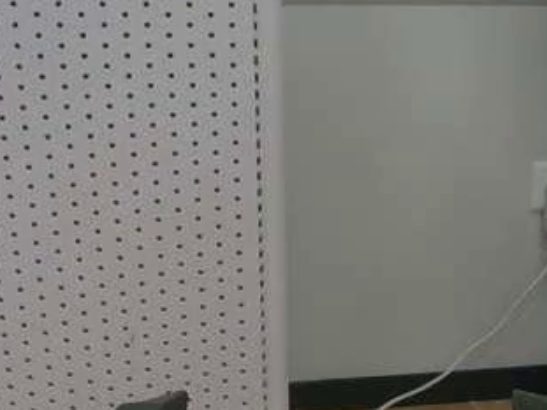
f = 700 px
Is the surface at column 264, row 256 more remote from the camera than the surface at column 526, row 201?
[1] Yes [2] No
2
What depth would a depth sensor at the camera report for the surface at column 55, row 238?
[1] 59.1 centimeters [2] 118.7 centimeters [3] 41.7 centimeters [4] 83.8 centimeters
1
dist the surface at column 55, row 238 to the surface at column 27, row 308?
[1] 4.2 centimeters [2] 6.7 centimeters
2
